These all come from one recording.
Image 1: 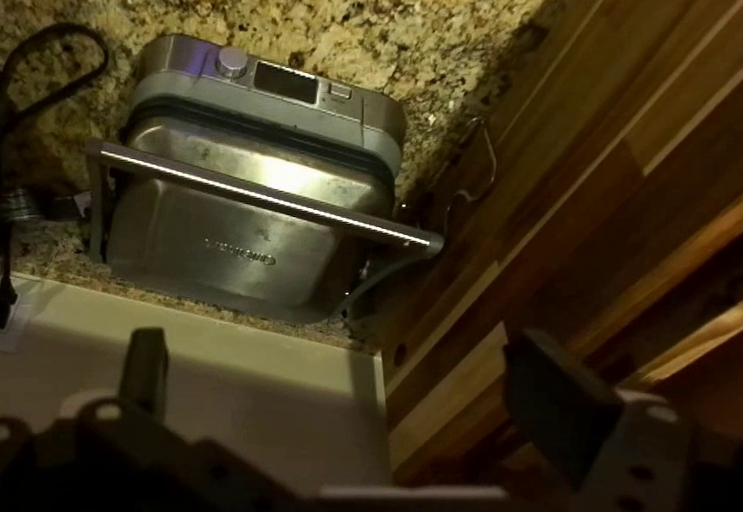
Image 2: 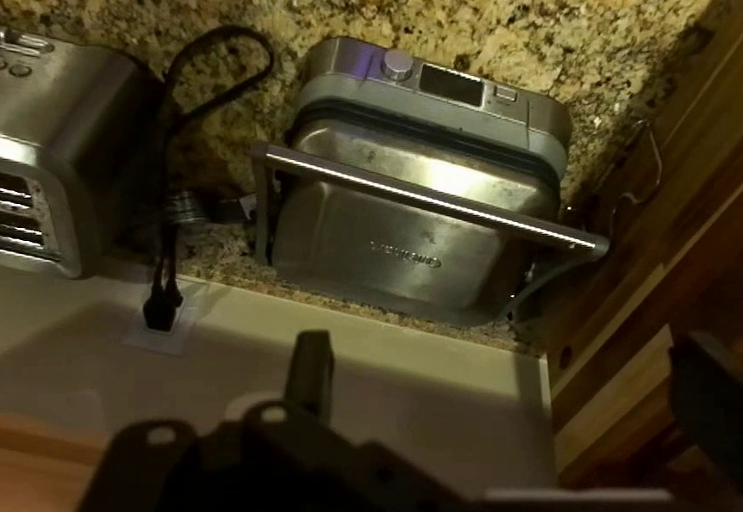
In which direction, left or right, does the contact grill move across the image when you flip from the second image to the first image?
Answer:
Left.
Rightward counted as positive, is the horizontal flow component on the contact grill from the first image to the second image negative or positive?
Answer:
Positive.
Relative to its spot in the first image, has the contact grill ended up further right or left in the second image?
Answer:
Right.
